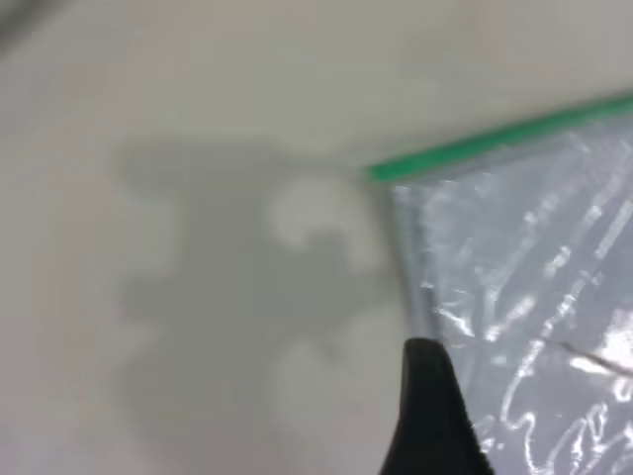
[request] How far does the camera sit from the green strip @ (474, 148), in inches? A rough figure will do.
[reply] 14 inches from the camera.
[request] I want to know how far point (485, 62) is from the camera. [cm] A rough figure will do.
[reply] 35 centimeters.
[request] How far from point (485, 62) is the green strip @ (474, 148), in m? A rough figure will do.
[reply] My estimate is 0.05 meters.
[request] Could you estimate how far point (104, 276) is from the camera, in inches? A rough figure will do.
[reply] 13 inches from the camera.
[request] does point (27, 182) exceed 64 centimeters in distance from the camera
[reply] No
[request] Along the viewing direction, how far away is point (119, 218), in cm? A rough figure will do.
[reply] About 33 centimeters.
